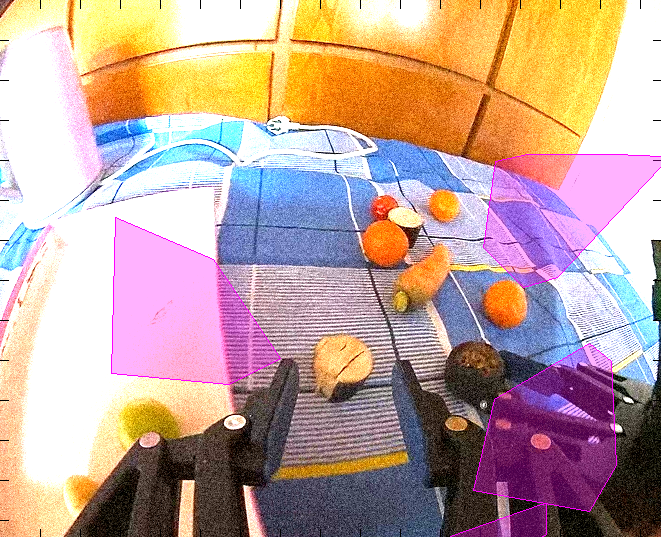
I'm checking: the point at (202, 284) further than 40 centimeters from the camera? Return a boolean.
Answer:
False
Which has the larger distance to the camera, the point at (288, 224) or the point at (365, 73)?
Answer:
The point at (365, 73)
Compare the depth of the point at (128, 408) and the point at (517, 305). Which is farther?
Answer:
The point at (517, 305)
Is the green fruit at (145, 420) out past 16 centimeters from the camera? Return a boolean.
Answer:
False
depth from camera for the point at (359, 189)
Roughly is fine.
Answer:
32 centimeters
